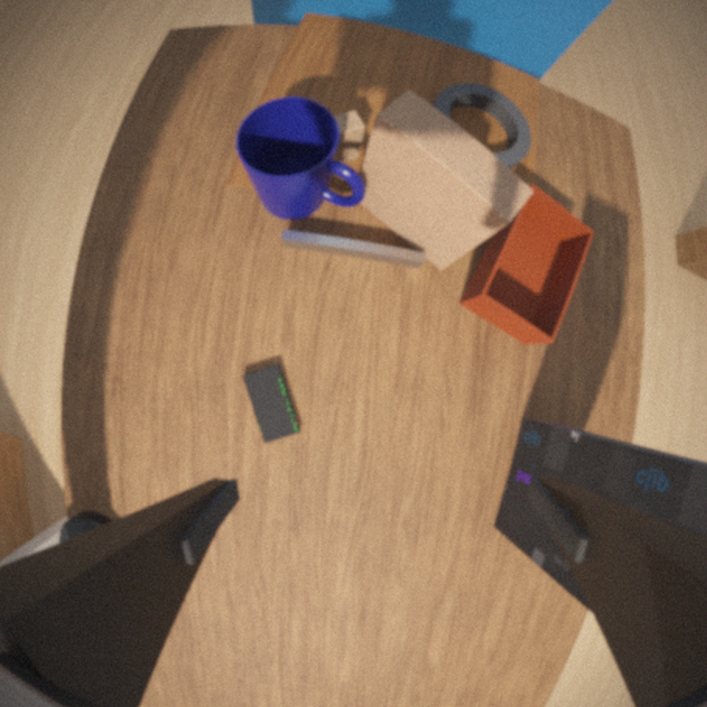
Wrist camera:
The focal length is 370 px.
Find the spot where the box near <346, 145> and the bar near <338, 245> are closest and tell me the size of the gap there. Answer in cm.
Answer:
7.7 centimeters.
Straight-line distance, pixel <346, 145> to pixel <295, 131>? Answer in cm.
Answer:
4.6 centimeters.
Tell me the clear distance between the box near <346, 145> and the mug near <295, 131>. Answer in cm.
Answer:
0.9 centimeters.
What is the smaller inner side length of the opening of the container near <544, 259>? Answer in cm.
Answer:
7.2 centimeters.
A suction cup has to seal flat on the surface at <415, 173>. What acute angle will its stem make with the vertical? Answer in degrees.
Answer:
90 degrees.
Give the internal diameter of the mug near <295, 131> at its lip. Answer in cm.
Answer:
6.9 centimeters.
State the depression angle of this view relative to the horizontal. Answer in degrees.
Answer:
85 degrees.
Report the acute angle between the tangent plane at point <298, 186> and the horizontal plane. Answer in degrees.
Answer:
87 degrees.
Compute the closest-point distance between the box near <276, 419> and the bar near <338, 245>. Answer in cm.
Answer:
10.0 centimeters.
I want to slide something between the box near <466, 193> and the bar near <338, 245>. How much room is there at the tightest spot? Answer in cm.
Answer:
0.5 centimeters.
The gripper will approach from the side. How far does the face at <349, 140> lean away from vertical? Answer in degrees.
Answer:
0 degrees.
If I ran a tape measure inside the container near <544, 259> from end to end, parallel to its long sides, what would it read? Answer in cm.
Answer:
11.8 centimeters.
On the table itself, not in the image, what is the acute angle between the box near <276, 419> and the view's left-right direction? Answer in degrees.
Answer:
73 degrees.
